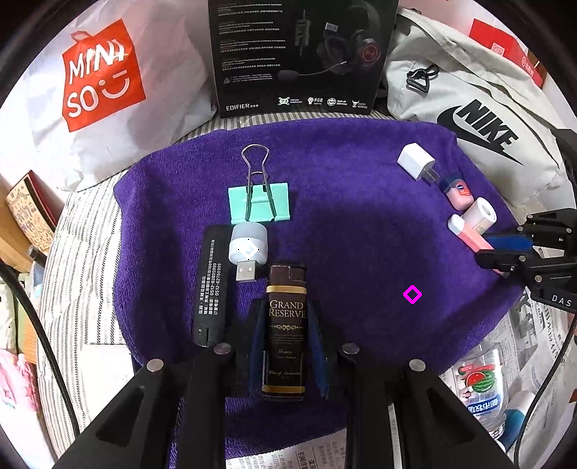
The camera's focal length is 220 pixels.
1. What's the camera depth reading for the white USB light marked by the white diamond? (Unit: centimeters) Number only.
12.2
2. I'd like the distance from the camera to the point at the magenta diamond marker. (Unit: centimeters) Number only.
13.2
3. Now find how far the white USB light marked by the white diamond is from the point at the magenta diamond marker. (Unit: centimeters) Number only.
11.2
